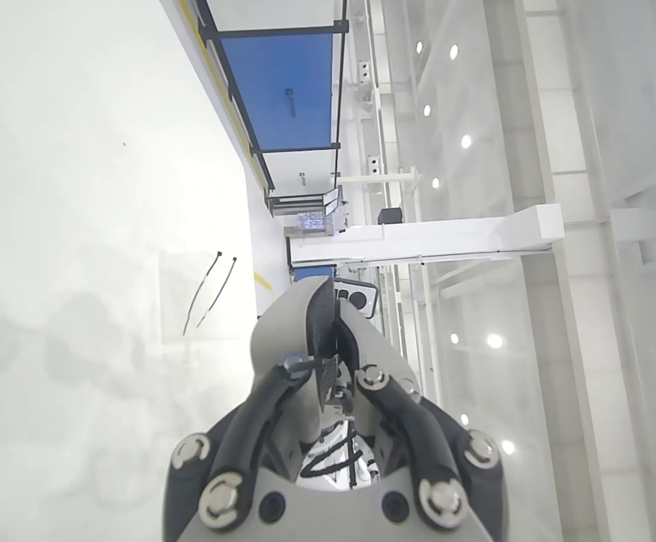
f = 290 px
Prompt: depth from camera for the spot at pixel (x=601, y=3)
Response: 2.88 m

Prompt: Which one's nearer, the spot at pixel (x=340, y=17) or the spot at pixel (x=13, y=417)?
Response: The spot at pixel (x=13, y=417)

Prompt: Estimate the distance that separates the spot at pixel (x=117, y=503) and the spot at pixel (x=597, y=417).
Response: 3.55 m

